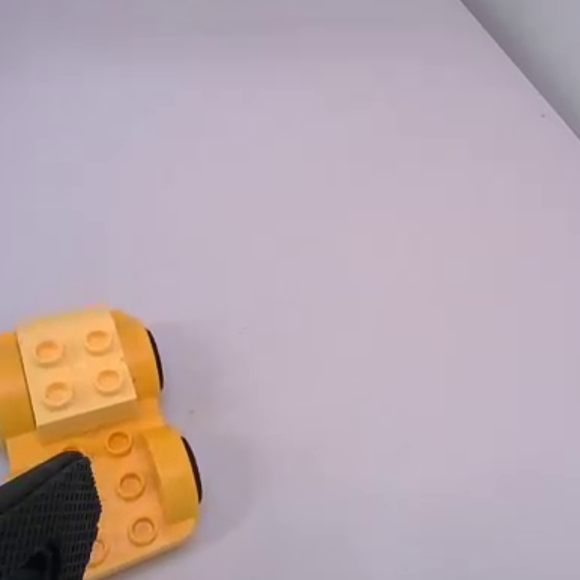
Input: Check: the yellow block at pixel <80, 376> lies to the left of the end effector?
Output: yes
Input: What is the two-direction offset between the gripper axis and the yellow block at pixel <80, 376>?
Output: Shift 10.2cm to the left and 4.9cm down.
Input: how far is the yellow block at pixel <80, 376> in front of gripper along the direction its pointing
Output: About 9.4cm along the axis.
